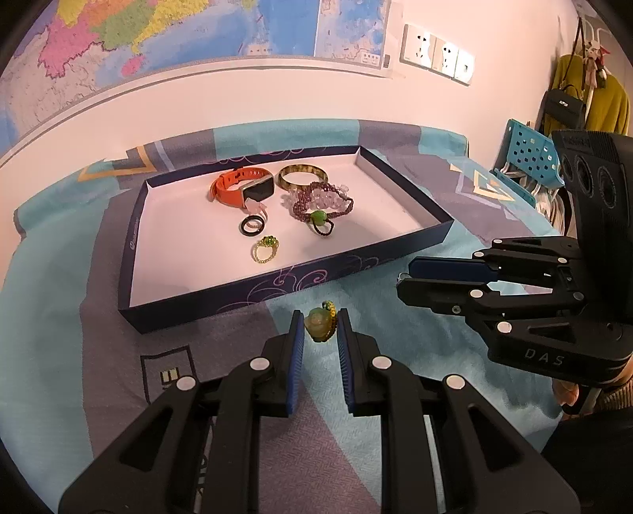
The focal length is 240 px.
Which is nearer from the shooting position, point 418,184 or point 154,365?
point 154,365

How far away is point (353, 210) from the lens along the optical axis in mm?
259

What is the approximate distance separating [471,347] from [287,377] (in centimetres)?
15.9

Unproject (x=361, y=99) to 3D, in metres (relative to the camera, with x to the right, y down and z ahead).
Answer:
(0.079, -0.288, 0.377)

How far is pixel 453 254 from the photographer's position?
0.754 feet

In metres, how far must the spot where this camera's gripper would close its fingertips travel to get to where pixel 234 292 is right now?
0.058

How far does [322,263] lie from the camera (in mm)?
167

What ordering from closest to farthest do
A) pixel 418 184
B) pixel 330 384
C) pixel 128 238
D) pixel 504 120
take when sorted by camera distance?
1. pixel 330 384
2. pixel 128 238
3. pixel 418 184
4. pixel 504 120

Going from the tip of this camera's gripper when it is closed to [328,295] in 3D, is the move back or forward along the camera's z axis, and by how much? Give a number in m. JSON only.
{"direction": "forward", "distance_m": 0.052}

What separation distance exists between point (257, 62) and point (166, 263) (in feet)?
1.007

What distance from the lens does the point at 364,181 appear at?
31.0 centimetres

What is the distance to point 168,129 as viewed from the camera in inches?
10.93

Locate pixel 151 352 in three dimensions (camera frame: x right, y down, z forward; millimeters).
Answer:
(-116, 67, 129)

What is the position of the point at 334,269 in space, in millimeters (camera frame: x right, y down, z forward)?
(11, 10, 180)

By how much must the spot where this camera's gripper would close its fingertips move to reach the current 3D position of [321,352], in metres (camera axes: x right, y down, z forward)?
(0.002, 0.029, 0.020)

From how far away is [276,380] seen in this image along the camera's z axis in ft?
0.243

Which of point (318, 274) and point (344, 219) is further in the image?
point (344, 219)

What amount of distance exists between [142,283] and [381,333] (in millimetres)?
191

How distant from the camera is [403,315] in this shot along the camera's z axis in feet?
0.576

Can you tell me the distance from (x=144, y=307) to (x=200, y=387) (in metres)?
0.090

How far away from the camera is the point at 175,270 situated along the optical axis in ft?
0.583

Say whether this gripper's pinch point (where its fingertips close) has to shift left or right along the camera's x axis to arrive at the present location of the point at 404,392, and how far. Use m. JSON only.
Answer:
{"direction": "right", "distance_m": 0.027}

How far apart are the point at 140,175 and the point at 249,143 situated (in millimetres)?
182

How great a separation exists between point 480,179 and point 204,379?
0.534m

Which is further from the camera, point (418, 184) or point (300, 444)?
point (418, 184)

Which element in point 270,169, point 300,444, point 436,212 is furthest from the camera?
point 270,169

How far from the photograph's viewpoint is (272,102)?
0.326m
